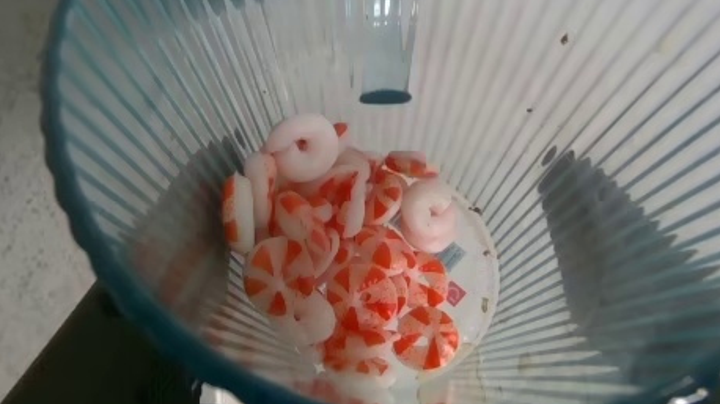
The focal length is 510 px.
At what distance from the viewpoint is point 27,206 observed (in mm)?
258

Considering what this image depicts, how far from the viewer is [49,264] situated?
0.929 ft

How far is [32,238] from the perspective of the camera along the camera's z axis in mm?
267

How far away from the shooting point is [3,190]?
9.50 inches
